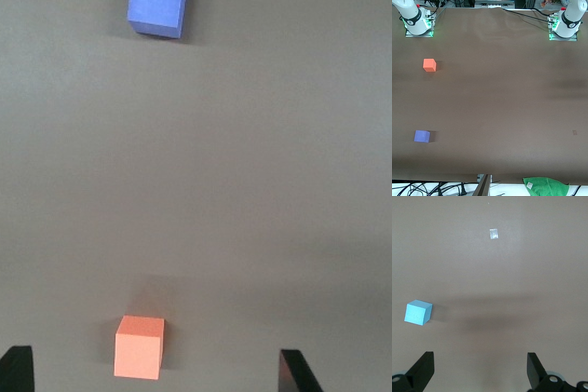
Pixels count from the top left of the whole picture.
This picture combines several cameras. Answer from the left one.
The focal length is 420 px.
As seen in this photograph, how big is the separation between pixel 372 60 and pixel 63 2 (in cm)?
41.0

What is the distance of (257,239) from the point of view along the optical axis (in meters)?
0.590

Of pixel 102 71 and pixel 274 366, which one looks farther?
pixel 274 366

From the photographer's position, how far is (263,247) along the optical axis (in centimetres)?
59.2

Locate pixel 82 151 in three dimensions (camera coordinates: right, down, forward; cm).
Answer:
(-15.6, -6.1, 57.2)

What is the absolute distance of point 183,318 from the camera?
610mm

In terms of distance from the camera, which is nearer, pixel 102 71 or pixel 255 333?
pixel 102 71

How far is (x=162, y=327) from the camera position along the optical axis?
58.9 centimetres

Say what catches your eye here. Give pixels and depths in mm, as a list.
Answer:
- purple block (158, 2): 486 mm
- orange block (141, 346): 555 mm

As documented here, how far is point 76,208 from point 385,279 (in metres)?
0.450

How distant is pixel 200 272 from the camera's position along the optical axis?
599 mm

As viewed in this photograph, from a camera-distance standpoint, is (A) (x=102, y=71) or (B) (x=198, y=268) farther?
(B) (x=198, y=268)

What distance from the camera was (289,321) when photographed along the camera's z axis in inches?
23.99

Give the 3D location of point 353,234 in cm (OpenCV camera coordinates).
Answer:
(22.1, 5.5, 58.8)

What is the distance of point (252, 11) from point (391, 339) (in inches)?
19.81

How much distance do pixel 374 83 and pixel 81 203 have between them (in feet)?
1.399

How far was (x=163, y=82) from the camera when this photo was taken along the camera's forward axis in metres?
0.557

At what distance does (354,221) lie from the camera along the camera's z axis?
0.585m
